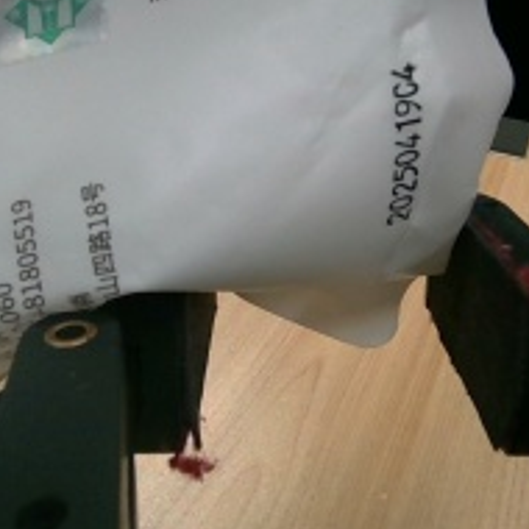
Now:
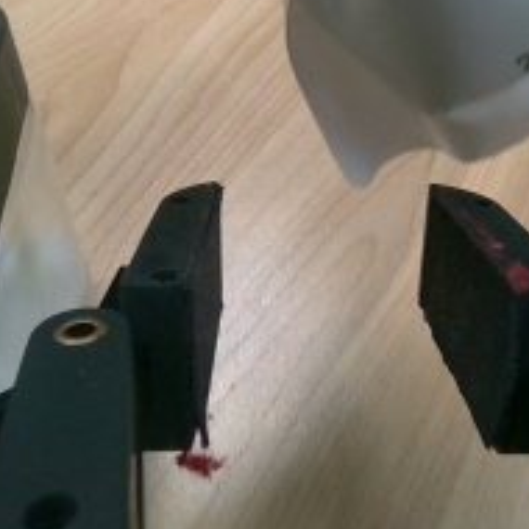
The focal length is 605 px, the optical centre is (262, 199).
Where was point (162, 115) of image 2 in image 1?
hidden
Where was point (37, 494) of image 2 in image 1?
on the gripper
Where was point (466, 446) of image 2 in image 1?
out of view
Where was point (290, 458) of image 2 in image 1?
out of view
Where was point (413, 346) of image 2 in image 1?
out of view
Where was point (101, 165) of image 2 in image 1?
hidden
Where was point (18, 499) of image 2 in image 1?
on the gripper
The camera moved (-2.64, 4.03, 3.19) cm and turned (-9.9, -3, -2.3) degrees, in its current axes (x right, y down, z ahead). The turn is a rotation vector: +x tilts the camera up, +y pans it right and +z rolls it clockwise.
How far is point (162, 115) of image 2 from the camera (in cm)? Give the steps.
Same point in image 1: hidden, so can't triangulate
Estimated depth ≈ 21.5 cm
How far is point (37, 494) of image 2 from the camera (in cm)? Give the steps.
Same point in image 1: it moves with the camera, so can't triangulate
Estimated depth ≈ 4.7 cm
